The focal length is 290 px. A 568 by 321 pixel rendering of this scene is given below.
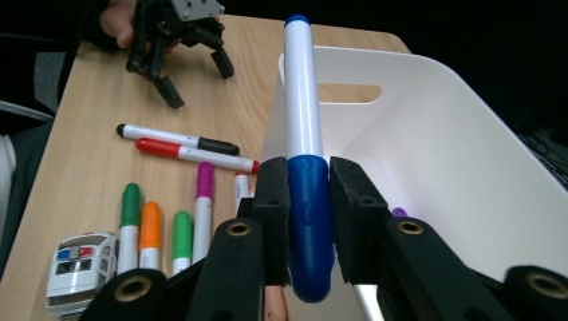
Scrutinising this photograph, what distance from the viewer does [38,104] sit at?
17.52 inches

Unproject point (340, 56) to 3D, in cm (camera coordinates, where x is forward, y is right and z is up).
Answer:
(25.8, 5.1, 9.2)

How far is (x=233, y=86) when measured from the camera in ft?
1.39

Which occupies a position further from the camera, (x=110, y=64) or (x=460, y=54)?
(x=460, y=54)

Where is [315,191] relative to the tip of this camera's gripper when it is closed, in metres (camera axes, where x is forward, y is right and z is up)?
(-0.018, 0.002, -0.004)

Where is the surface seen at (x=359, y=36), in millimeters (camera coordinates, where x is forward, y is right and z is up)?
(607, 159, 259)

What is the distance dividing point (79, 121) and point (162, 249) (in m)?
0.18

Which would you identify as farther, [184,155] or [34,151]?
[34,151]

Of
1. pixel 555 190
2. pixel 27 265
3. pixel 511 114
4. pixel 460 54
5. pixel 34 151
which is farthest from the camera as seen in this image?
pixel 511 114

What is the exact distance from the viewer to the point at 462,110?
26.8 centimetres

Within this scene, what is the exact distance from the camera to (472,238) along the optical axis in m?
0.27

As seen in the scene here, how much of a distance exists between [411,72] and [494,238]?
16.9 centimetres

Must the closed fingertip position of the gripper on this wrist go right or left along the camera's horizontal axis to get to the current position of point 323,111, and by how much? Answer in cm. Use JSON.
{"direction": "right", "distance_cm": 3.3}

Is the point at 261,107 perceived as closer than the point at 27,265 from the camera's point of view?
No

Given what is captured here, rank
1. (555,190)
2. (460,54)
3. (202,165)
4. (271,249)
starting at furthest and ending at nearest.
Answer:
(460,54), (202,165), (555,190), (271,249)

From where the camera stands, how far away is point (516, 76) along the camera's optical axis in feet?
4.22

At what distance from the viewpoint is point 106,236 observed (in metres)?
0.23

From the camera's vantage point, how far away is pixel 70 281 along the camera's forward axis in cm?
19.8

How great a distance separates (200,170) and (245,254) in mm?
259

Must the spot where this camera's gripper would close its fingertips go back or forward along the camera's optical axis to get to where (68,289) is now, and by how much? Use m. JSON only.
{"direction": "forward", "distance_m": 0.083}

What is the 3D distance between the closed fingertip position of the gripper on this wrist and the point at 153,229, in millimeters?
197

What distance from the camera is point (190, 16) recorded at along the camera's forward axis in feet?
1.01

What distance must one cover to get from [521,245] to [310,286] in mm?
236

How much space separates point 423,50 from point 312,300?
165.7 centimetres

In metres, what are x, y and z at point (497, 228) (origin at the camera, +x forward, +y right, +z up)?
(0.246, 0.183, -0.058)

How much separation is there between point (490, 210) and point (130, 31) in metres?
0.41

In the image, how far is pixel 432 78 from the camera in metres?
0.29
